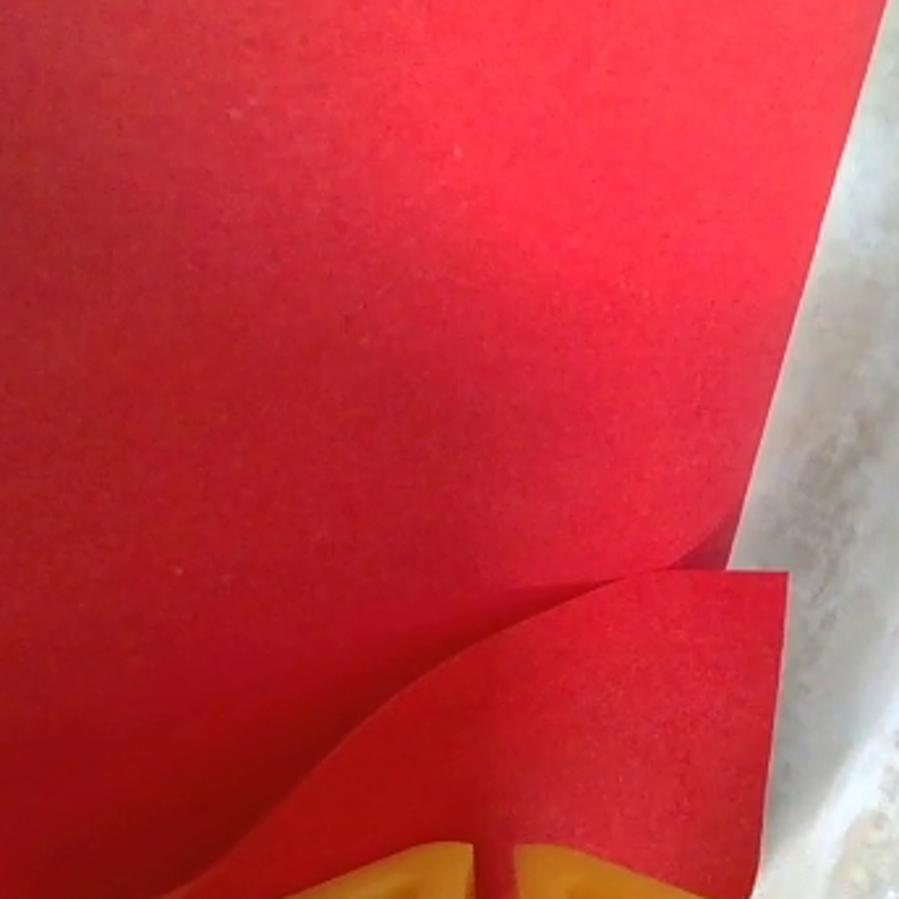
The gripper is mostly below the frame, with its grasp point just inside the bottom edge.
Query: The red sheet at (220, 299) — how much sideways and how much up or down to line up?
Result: Just 0.016 meters left and 0.058 meters up.
